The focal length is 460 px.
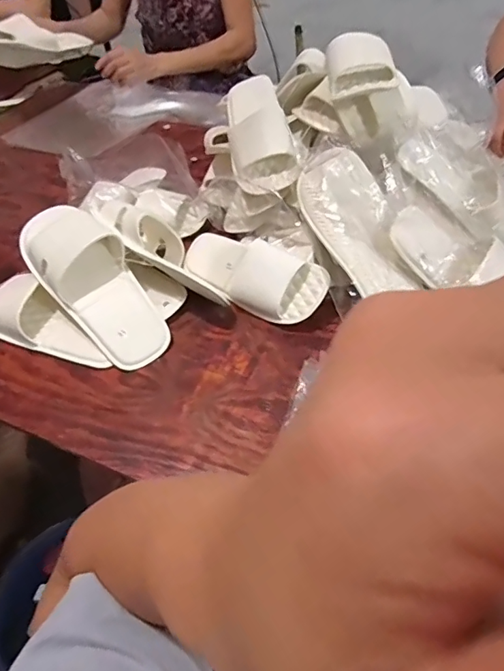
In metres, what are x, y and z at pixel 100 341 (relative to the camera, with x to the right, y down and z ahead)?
(-0.204, 0.008, 0.625)

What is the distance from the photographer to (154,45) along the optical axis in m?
1.29

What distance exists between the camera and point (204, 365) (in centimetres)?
62.2

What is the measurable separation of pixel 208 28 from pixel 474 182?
0.84 metres

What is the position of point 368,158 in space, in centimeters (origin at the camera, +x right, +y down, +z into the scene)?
(17.6, -26.7, 70.3)

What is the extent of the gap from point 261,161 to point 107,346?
0.35 metres

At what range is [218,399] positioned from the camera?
0.58 m

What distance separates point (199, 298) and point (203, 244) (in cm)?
9.6

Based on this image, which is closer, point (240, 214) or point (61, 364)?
point (61, 364)

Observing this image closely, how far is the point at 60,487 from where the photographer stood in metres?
1.13

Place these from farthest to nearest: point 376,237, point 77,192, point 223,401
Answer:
1. point 77,192
2. point 376,237
3. point 223,401

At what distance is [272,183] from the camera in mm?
689

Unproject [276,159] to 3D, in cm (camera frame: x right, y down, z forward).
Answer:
(3.7, -26.0, 68.6)

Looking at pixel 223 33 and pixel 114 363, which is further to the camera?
pixel 223 33

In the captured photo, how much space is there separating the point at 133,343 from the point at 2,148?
743mm

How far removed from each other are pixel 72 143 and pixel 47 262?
1.845 feet

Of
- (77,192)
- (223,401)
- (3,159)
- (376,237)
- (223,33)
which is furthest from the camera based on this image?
(223,33)

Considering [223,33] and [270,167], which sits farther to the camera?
[223,33]

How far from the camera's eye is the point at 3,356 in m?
0.66

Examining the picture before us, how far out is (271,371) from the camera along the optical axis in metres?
0.61

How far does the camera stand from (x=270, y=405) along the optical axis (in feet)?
1.88

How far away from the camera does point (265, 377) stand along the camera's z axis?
0.60 meters

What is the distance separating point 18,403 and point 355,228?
50.7 cm
